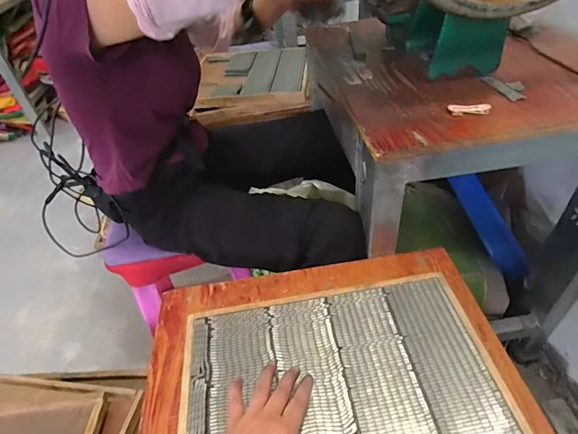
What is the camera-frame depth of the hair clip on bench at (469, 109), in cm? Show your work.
Opposite edges: (447, 108), (491, 108)
Real size across the view ≈ 6.6 cm
Size in pixels = 491 - 447 = 44 px
Focal length ≈ 370 px
Depth = focal length · real size / size in pixels = 370 · 6.6 / 44 = 55.5 cm
